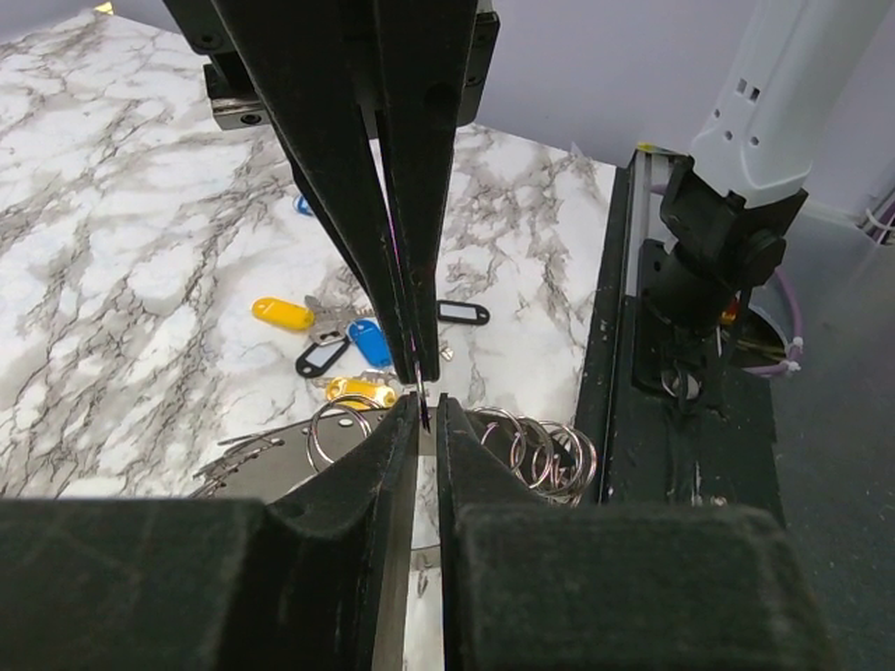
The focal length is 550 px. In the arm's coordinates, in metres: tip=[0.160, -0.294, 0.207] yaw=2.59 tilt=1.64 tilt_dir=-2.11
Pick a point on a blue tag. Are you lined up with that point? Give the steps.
Blue tag: pixel (365, 332)
Going straight down, the gripper lands at: (383, 628)
Gap right in the picture ≈ -0.031 m
Gap up in the picture ≈ 0.203 m
Picture right, in the arm's axes = (cos(yaw), sin(yaw)) = (cos(2.59), sin(2.59)) = (-0.852, 0.524)
Picture up, in the arm's axes = (-sin(yaw), cos(yaw)) = (-0.524, -0.852)
Move = gap right × picture right + gap up × picture up = -0.031 × (-0.852, 0.524) + 0.203 × (-0.524, -0.852) = (-0.080, -0.189) m
Goal = tip + move = (0.160, -0.294) + (-0.080, -0.189) = (0.080, -0.483) m
Distance to move = √((-0.080)² + (-0.189)²) = 0.205 m
Lined up (within 0.02 m)? 0.205 ≥ 0.02, so no
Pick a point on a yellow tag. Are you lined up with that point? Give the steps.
Yellow tag: pixel (281, 313)
Going straight down, the gripper lands at: (383, 628)
Gap right in the picture ≈ -0.094 m
Gap up in the picture ≈ 0.211 m
Picture right, in the arm's axes = (cos(yaw), sin(yaw)) = (cos(2.59), sin(2.59)) = (-0.852, 0.524)
Picture up, in the arm's axes = (-sin(yaw), cos(yaw)) = (-0.524, -0.852)
Move = gap right × picture right + gap up × picture up = -0.094 × (-0.852, 0.524) + 0.211 × (-0.524, -0.852) = (-0.030, -0.229) m
Goal = tip + move = (0.160, -0.294) + (-0.030, -0.229) = (0.130, -0.523) m
Distance to move = √((-0.030)² + (-0.229)²) = 0.231 m
Lined up (within 0.02 m)? 0.231 ≥ 0.02, so no
